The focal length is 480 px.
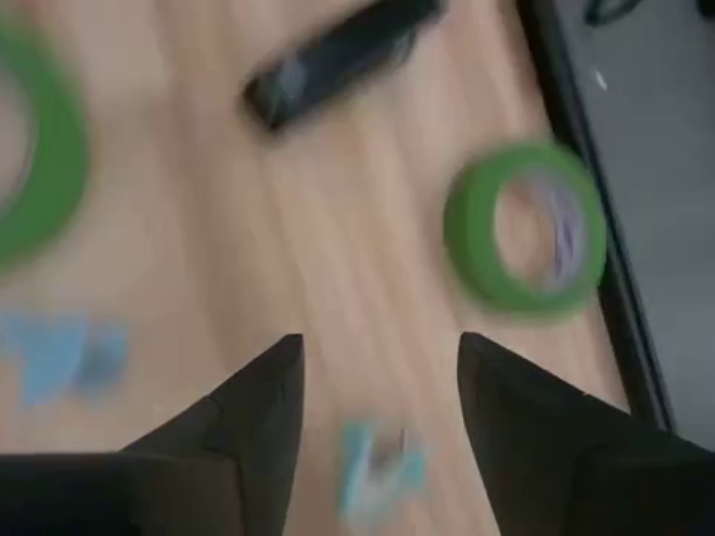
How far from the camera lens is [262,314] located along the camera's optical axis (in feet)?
0.858

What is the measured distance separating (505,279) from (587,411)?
0.242m

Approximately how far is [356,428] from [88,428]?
0.136 metres

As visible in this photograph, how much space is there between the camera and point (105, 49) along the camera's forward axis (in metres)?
0.239

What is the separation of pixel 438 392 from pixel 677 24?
2.286 metres

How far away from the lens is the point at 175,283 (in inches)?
9.59

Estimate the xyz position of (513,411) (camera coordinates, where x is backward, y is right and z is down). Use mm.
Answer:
(-80, 25, 24)

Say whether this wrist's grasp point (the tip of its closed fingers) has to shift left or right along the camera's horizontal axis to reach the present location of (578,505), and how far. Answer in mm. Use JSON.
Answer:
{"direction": "right", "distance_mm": 22}

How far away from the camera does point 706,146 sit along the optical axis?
1.986 meters

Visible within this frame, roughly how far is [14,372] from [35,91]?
125mm

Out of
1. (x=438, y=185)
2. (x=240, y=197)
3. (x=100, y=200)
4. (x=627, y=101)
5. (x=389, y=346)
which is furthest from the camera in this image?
(x=627, y=101)

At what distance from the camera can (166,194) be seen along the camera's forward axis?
0.806ft

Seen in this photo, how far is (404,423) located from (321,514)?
2.75 inches

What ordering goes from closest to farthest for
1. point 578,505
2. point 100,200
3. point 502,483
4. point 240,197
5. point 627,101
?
1. point 578,505
2. point 502,483
3. point 100,200
4. point 240,197
5. point 627,101

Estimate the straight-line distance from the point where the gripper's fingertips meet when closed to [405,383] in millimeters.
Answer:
194

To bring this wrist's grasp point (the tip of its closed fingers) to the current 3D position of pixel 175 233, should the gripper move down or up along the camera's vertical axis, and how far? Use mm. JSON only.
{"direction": "up", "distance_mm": 37}

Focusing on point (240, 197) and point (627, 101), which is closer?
point (240, 197)

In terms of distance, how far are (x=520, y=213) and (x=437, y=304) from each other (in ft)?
0.315

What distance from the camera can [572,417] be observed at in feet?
0.222

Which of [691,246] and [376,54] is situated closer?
[376,54]

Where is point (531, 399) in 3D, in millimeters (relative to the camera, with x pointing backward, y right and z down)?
(-74, 26, 20)

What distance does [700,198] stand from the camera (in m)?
1.951

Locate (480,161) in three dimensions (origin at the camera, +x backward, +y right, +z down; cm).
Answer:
(-31.8, 8.0, -6.9)

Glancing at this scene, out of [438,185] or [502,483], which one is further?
[438,185]

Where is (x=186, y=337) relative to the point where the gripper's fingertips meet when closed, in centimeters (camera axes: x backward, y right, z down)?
(-13.5, -9.4, 1.6)

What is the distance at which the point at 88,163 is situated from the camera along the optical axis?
0.731ft

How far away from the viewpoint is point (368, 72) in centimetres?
26.0
